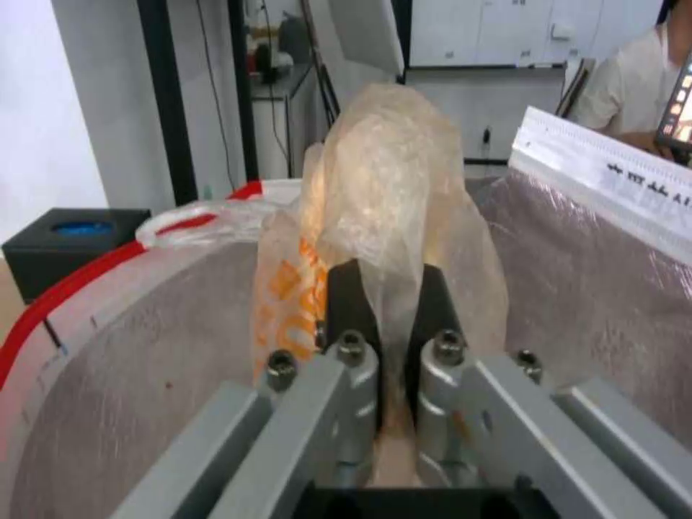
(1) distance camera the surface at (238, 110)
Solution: About 130.6 centimetres
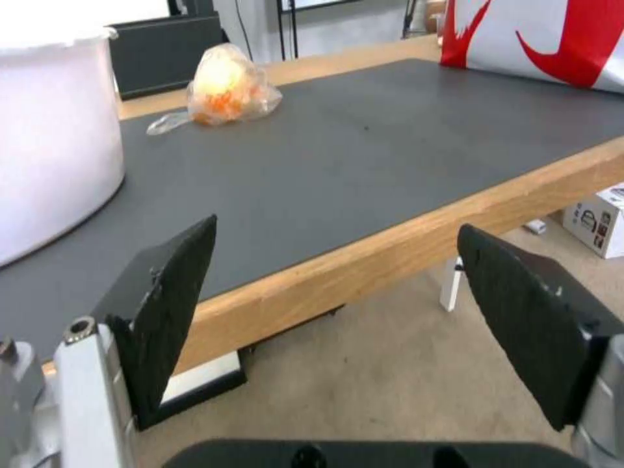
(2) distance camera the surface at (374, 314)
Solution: About 126.5 centimetres
